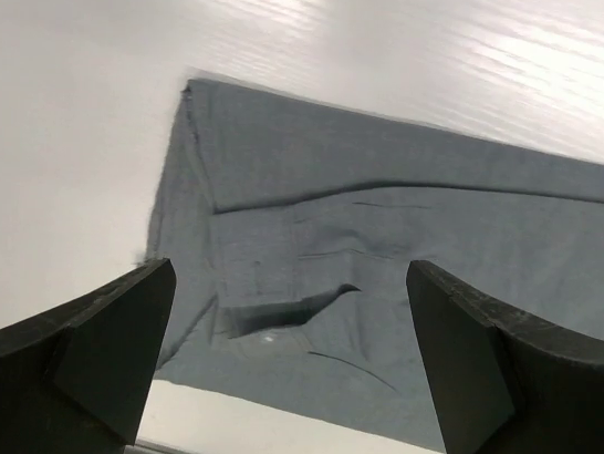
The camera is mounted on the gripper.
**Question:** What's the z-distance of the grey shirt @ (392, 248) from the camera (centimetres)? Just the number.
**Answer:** 27.7

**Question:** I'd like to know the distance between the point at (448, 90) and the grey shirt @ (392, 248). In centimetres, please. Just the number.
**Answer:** 10.1

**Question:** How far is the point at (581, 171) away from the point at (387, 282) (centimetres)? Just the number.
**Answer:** 13.2

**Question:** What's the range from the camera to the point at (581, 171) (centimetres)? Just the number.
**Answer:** 24.5

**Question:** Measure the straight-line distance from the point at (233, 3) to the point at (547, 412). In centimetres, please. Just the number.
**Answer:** 22.9

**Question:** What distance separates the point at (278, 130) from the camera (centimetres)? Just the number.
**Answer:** 25.1

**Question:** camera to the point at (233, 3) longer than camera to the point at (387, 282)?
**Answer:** no

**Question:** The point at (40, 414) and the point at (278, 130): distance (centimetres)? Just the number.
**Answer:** 19.9

